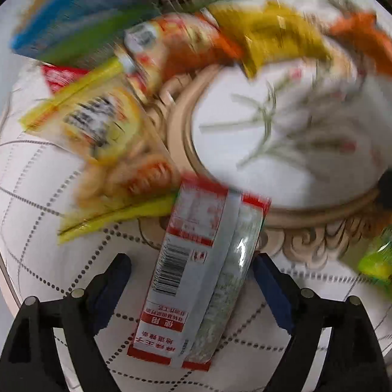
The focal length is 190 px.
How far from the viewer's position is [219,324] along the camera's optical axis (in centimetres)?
9.2

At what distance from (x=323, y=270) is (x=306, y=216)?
46mm

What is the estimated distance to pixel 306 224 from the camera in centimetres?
11.3

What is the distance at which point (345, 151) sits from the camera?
0.342 feet

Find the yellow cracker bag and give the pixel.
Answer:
(106,142)

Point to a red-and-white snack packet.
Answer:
[199,271]

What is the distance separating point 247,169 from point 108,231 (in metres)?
0.11

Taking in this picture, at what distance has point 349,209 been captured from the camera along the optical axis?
0.10m

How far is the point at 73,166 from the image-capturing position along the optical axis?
13.1 cm

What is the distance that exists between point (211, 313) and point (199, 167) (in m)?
0.10

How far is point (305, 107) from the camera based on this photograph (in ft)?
0.37

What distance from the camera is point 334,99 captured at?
106 millimetres

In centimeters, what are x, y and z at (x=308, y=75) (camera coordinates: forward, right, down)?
(11.1, 9.8, -10.6)

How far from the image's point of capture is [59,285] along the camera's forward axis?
112 millimetres

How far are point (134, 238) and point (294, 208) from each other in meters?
0.11

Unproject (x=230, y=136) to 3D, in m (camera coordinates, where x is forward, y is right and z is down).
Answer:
(0.123, 0.024, -0.042)
